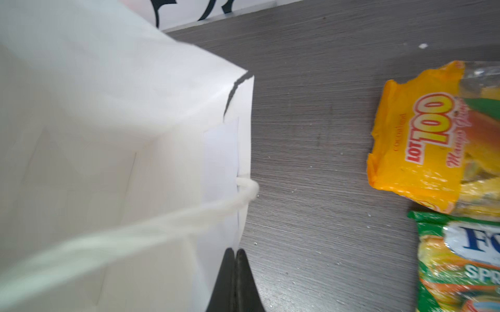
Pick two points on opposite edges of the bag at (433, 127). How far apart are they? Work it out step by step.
Physical size ≈ 13.6 cm
Edge pixels: (433, 69), (433, 209)
Size in the image = 209 - 69 = 140 px
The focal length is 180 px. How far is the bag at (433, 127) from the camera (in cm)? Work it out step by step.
Depth = focal length × physical size / size in the image = 180 × 13.6 / 140 = 17.5 cm
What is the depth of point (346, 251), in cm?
23.4
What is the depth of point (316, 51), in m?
0.289
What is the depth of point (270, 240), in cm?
27.4
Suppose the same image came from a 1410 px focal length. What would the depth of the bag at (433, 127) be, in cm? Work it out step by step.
Depth = focal length × physical size / size in the image = 1410 × 13.6 / 140 = 137.0 cm
